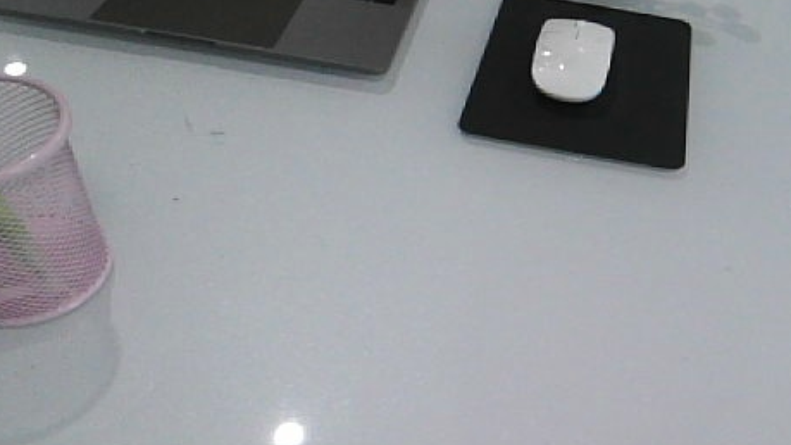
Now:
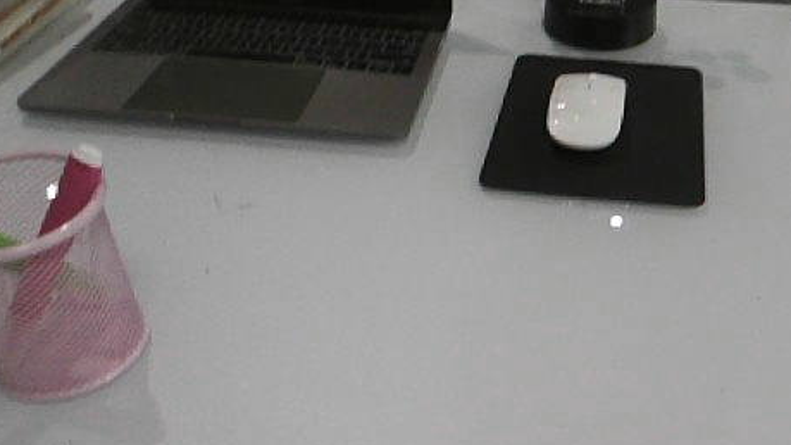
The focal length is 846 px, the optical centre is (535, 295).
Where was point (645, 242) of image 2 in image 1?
[625, 200]
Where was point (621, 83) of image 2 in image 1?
[609, 33]
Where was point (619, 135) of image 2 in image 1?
[604, 88]
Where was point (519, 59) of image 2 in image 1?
out of view
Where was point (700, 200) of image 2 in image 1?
[681, 163]
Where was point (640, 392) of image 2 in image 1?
[605, 355]
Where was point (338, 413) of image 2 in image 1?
[304, 358]
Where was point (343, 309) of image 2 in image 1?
[314, 251]
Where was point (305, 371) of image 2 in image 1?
[273, 313]
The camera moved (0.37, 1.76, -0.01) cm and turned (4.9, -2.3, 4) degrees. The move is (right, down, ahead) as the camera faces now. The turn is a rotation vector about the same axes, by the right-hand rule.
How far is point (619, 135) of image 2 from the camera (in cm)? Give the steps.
Same point in image 1: (604, 88)
Lens distortion: small
With the camera's turn undone = (604, 88) rotated by (-4.9, 2.3, -4) degrees = (625, 157)
Parallax in y = 157 - 135 = 22 px
Pixels from centre = 157 - 295 = -138 px
Depth = (focal length * move down - pixels from centre * move ahead) / parallax = (846 * 1.76 - (-138) * (-0.01)) / 22 = (1488.96 - 1.38) / 22 = 1487.58 / 22 = 67.6 cm
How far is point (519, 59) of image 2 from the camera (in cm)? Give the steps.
Same point in image 1: out of view, so can't triangulate
Depth by eye: about 75.7 cm
